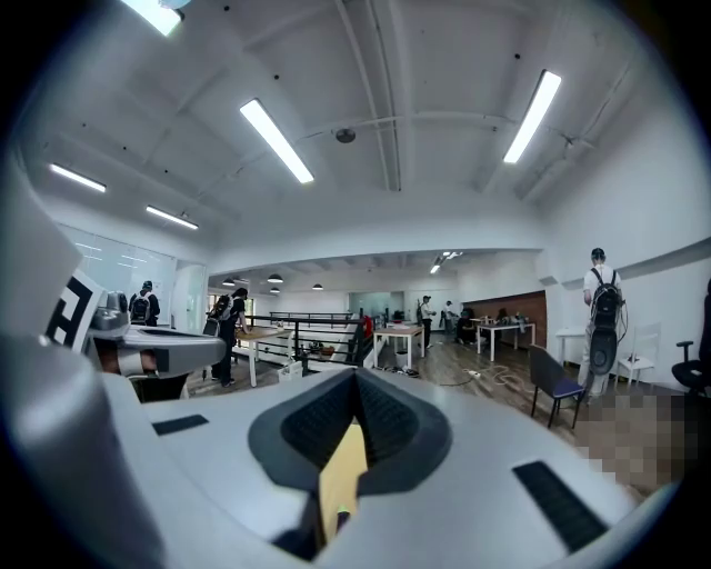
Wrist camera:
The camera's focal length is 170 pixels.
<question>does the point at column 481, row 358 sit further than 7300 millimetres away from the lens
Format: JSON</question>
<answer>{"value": false}</answer>
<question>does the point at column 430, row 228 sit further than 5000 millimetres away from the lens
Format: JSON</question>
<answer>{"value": false}</answer>
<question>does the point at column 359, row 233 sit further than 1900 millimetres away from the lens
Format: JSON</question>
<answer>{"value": true}</answer>
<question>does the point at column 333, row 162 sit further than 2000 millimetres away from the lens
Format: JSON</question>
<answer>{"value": true}</answer>
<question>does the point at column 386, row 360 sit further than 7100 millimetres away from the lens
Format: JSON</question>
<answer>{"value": false}</answer>
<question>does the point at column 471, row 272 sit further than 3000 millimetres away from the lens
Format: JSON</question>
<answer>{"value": true}</answer>
